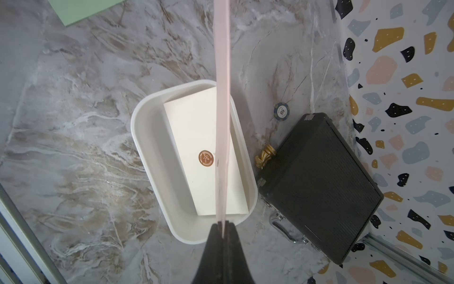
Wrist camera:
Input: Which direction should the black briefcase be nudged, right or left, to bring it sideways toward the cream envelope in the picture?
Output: Left.
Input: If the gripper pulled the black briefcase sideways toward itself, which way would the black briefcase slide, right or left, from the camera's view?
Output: Left.
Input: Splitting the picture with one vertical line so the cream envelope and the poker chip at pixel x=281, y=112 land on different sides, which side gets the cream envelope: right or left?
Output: Left.
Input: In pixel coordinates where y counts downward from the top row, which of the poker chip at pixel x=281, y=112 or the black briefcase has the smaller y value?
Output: The poker chip.
